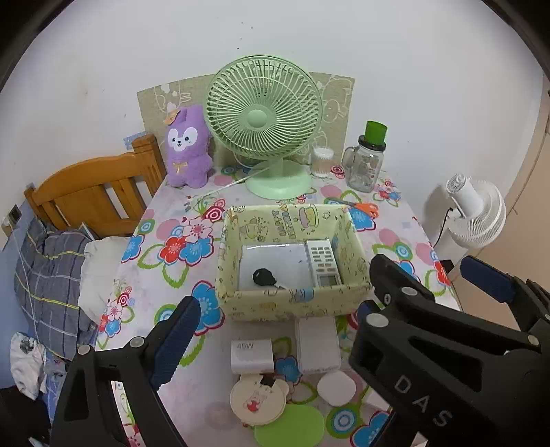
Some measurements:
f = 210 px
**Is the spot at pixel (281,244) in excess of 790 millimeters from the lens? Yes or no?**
no

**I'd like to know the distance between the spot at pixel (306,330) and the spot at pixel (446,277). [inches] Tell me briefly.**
Straight-line distance, the spot at pixel (306,330) to the spot at pixel (446,277): 13.3 inches.

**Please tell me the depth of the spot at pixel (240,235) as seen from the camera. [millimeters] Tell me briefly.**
In camera coordinates, the spot at pixel (240,235) has a depth of 359 millimeters.

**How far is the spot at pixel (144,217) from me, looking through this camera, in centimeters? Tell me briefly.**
The distance between the lens and the spot at pixel (144,217) is 45.3 centimeters.

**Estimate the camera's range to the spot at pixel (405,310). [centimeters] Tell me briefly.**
The distance between the lens and the spot at pixel (405,310) is 6.4 centimeters.

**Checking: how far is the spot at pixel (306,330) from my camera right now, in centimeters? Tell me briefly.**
The spot at pixel (306,330) appears at a camera distance of 26.8 centimeters.

